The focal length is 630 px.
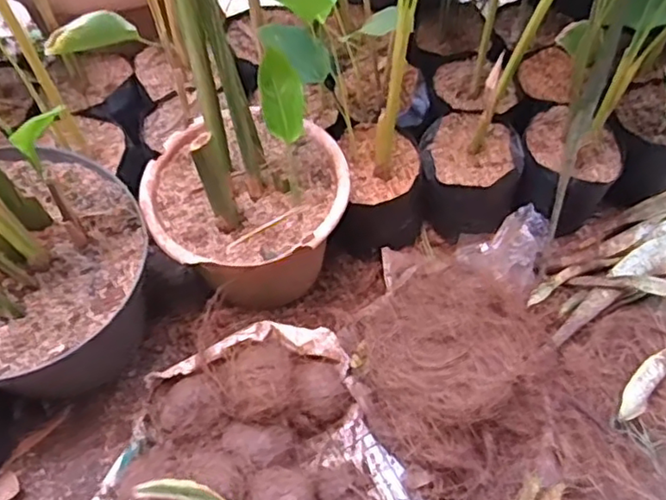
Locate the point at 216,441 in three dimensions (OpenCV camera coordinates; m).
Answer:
(-0.155, 0.259, 0.842)

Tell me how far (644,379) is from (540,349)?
14.4 cm

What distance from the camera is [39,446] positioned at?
0.88 meters

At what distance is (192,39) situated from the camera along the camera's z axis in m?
0.70

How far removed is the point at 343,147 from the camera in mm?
978

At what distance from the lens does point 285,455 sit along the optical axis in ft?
2.69

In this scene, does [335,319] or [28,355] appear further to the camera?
[335,319]

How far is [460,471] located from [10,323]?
0.58 m

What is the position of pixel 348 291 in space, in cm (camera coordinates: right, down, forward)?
(2.6, 6.8, 101.1)

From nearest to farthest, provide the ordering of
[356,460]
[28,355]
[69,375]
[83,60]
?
[28,355] < [356,460] < [69,375] < [83,60]

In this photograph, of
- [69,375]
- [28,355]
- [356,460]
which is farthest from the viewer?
[69,375]

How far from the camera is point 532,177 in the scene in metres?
0.99

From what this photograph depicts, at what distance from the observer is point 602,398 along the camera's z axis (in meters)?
0.83

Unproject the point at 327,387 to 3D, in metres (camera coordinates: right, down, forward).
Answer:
(-0.007, 0.187, 0.842)

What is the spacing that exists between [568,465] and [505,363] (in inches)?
6.64

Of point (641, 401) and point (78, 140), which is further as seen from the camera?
point (78, 140)

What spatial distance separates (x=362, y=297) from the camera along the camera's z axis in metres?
1.00

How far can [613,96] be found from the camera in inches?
33.48

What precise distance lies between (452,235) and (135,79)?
1.887ft

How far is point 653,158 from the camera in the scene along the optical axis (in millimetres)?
1049

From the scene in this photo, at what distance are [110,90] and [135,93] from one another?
4.1cm

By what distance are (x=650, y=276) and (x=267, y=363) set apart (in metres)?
0.59

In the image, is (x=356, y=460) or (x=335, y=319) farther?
(x=335, y=319)
